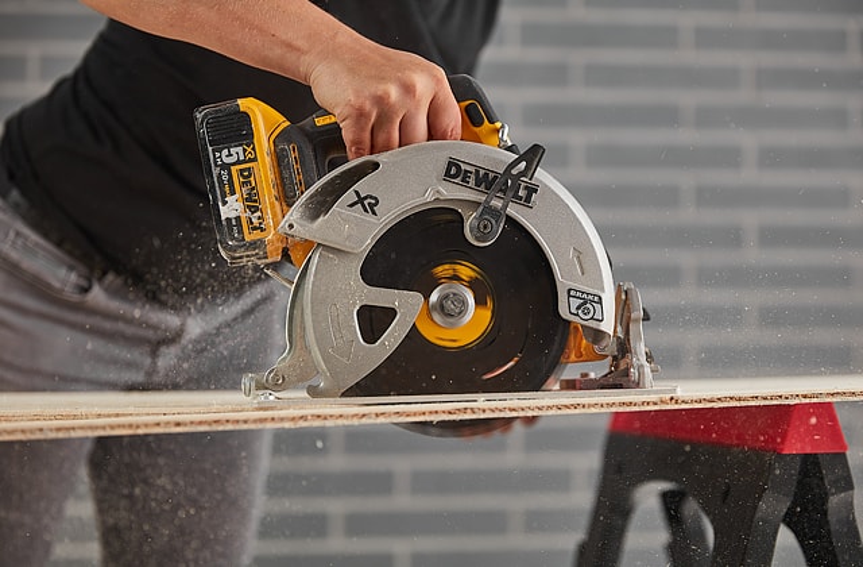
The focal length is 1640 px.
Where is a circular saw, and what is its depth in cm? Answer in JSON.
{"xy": [418, 262], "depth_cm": 127.2}
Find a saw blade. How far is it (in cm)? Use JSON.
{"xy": [463, 315], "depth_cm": 126.1}
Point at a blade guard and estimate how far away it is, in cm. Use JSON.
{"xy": [379, 209], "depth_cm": 124.9}
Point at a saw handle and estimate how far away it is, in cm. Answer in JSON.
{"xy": [329, 145], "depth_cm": 130.2}
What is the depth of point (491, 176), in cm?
126.1
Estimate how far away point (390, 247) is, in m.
1.263
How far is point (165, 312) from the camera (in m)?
1.626
